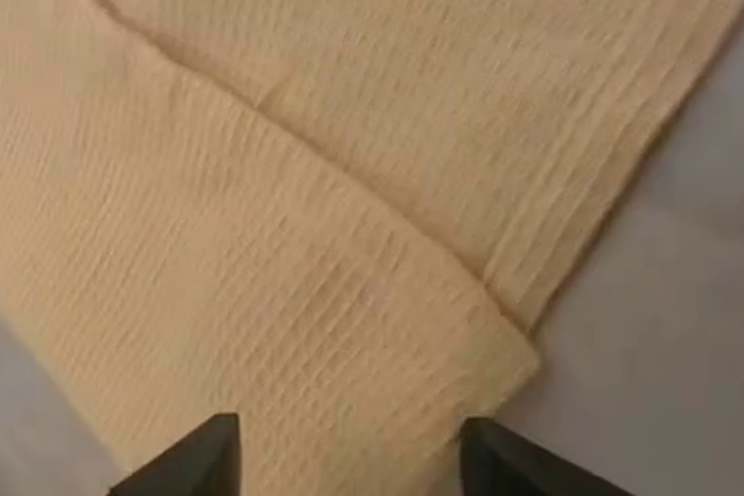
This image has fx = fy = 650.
Measured from the fingertips in the gripper frame, the cloth at (263,173) lies 1.7 cm left, 3.8 cm up and 4.9 cm forward.
